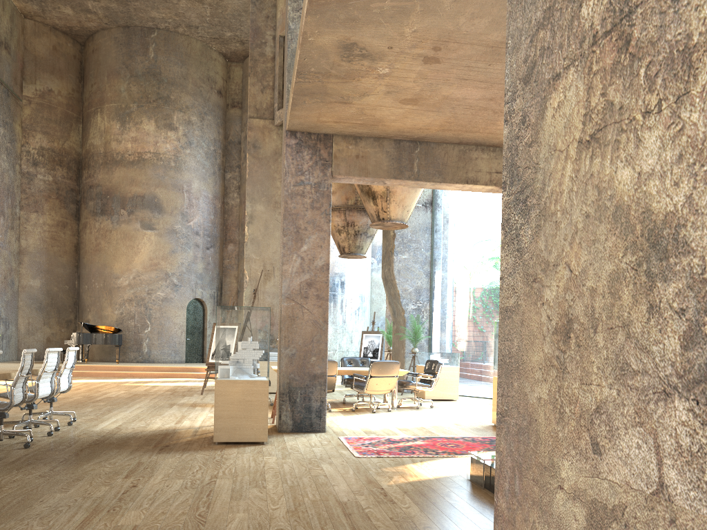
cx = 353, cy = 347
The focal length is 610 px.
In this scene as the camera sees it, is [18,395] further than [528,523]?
Yes

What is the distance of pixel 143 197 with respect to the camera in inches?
799

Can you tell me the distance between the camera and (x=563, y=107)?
103 centimetres

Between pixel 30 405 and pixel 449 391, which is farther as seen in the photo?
pixel 449 391

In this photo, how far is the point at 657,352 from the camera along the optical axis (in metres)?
0.77

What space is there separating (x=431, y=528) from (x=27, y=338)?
19.8 meters

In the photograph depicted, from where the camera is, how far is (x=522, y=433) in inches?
45.4

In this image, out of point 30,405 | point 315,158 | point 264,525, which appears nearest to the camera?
point 264,525

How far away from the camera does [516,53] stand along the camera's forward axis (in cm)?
122

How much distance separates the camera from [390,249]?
14.9 meters

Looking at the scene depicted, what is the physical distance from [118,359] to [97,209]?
211 inches

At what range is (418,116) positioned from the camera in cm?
713

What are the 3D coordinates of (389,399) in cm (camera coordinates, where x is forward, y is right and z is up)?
(1284, 77, -111)

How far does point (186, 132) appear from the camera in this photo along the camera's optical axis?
20.8 meters

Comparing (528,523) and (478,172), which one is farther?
(478,172)

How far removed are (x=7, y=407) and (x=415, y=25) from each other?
5.29 metres

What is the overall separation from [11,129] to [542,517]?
22.3 metres

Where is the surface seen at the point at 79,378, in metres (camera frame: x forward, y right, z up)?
(16.94, -7.64, -0.88)

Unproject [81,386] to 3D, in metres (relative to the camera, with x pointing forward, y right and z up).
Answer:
(14.34, -6.42, -0.92)

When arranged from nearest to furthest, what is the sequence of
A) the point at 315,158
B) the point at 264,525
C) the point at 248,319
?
the point at 264,525, the point at 315,158, the point at 248,319

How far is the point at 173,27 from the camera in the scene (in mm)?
20229

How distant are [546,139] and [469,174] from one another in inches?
291

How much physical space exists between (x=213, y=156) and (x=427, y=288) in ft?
36.7
